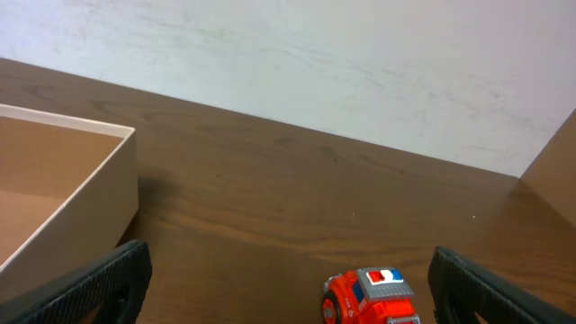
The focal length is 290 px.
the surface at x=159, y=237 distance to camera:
300 mm
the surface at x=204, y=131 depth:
507 mm
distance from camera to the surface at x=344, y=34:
524 mm
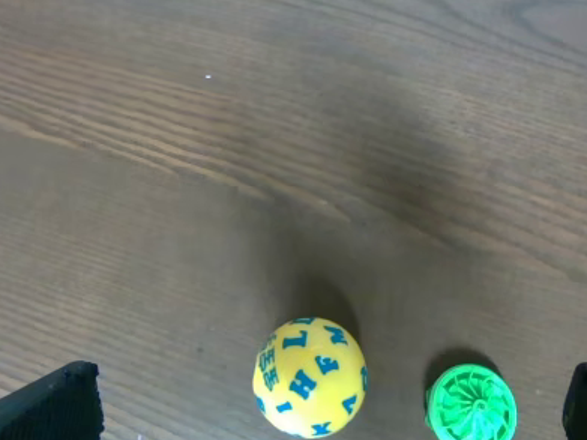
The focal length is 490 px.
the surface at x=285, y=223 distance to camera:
357 mm
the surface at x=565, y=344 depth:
318 mm
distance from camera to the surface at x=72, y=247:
354 mm
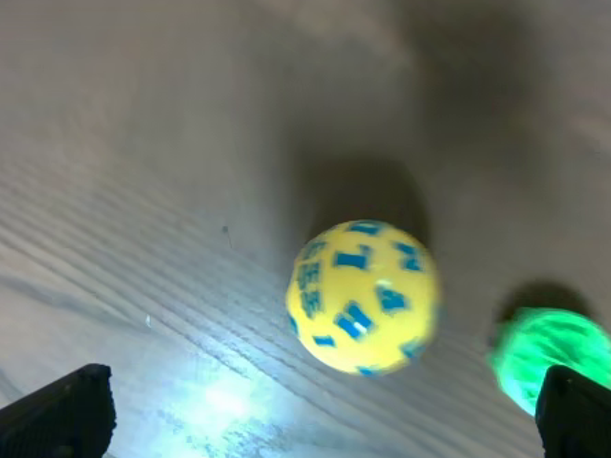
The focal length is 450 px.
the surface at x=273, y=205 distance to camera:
234 mm
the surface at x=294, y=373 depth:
230 mm
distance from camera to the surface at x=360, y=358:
174 mm
